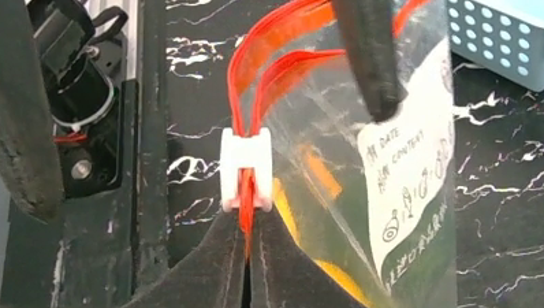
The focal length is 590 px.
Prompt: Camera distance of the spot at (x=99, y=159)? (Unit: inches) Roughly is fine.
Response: 21 in

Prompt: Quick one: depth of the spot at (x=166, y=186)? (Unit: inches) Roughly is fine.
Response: 20 in

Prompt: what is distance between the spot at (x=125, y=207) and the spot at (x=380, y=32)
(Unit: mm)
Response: 430 mm

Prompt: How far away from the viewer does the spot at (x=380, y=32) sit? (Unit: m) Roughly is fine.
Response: 0.12 m

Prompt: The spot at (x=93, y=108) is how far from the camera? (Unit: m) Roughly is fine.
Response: 0.54 m

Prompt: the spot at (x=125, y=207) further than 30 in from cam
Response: no

